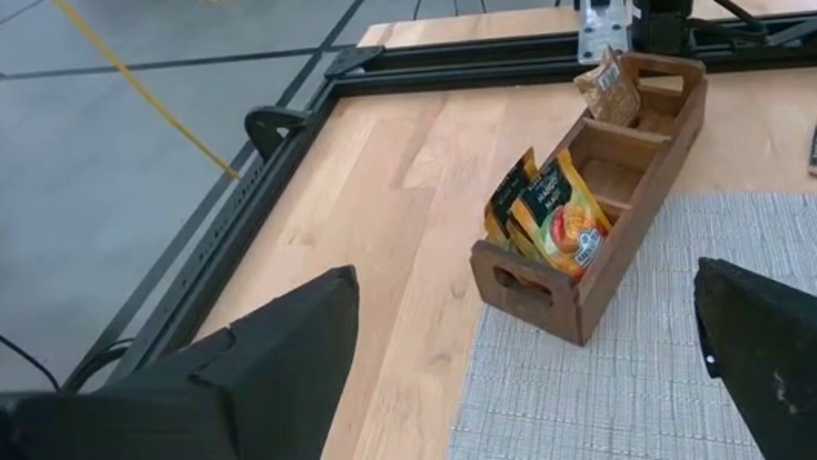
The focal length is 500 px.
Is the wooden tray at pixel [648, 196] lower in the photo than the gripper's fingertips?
No.
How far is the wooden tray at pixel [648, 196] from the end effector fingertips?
26.2 cm.
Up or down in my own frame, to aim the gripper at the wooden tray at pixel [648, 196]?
Down.
